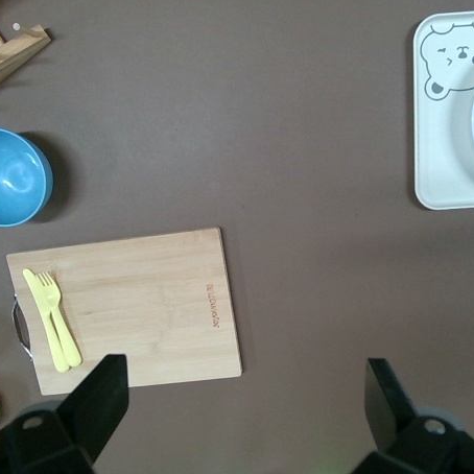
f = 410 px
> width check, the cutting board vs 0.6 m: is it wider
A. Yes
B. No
B
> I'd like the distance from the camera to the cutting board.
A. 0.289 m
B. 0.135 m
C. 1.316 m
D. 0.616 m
D
